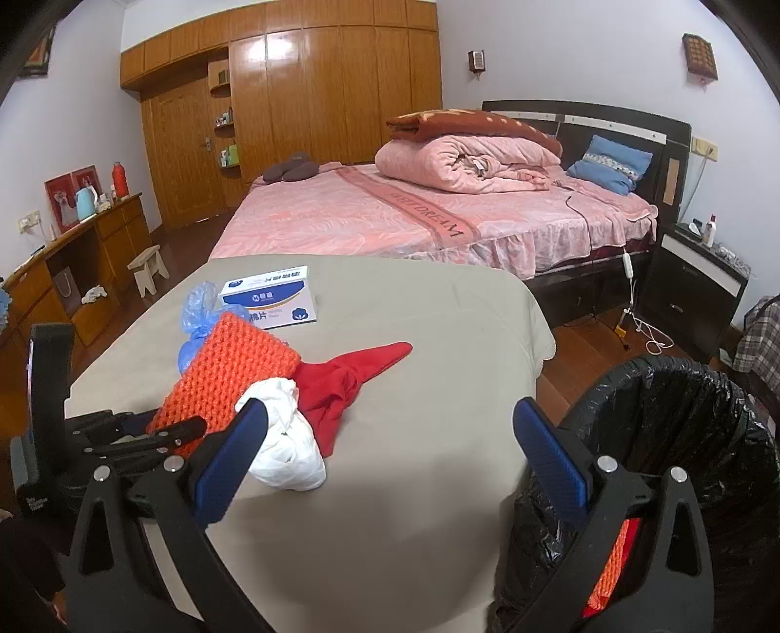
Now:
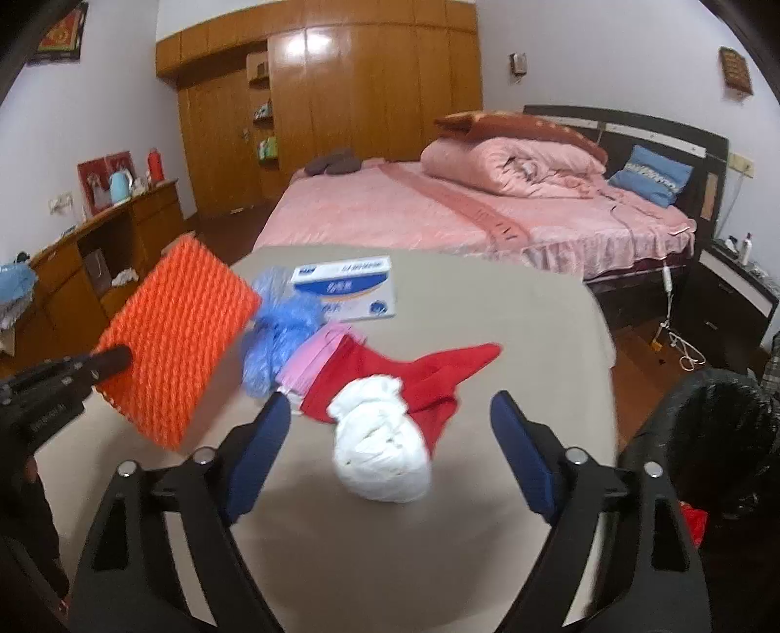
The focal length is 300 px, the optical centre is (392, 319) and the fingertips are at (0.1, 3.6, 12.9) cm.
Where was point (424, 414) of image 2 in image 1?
[320, 411]
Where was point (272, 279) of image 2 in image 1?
[204, 294]
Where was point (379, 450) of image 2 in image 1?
[274, 442]
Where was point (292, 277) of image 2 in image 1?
[222, 290]
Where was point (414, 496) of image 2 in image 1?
[311, 483]
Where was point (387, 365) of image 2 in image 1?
[300, 368]
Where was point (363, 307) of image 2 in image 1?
[286, 314]
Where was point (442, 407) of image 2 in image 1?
[334, 404]
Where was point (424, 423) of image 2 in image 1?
[316, 418]
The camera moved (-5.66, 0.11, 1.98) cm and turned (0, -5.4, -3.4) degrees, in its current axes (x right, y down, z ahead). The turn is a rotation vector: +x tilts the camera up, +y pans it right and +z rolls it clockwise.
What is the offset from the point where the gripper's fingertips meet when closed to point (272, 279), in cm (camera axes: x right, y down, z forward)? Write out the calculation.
Match in image 1: (204, 294)
Lens distortion: too large to triangulate
Depth ≈ 27.4 cm
Right of the camera ≈ -11.6 cm
Down from the camera ≈ -3.9 cm
Offset = (right, down, depth) - fingertips = (-11.6, -3.9, 27.4) - (0.1, 3.6, 12.9) = (-11.7, -7.5, 14.5) cm
Would closing now pinch that exact spot? no
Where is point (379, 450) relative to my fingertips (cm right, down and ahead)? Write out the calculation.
Match in image 1: (274, 442)
Lens distortion: too large to triangulate
Depth ≈ 15.3 cm
Right of the camera ≈ -0.7 cm
Down from the camera ≈ 7.2 cm
Offset = (right, down, depth) - fingertips = (-0.7, 7.2, 15.3) - (0.1, 3.6, 12.9) = (-0.8, 3.6, 2.4) cm
Would closing now pinch that exact spot? no
